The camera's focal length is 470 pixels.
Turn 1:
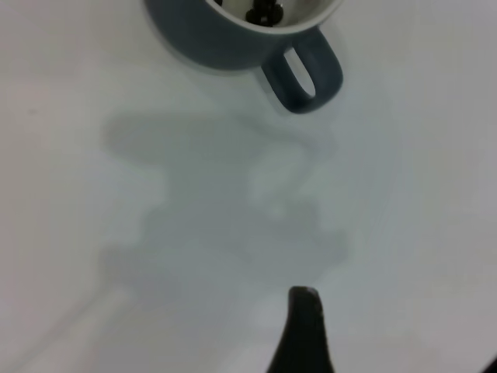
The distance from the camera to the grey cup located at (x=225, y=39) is 22.7cm.
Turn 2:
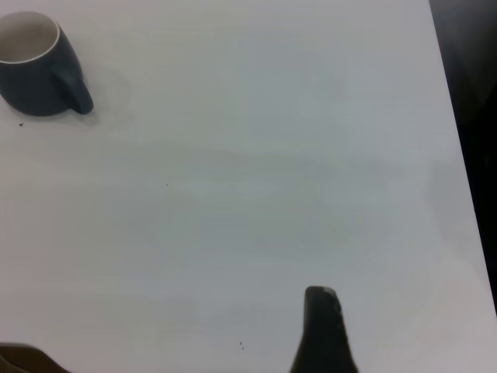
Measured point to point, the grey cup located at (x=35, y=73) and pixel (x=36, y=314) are 24.4cm apart.
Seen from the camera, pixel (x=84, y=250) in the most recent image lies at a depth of 48.9cm.
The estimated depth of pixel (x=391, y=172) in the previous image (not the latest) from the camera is 33.1cm.
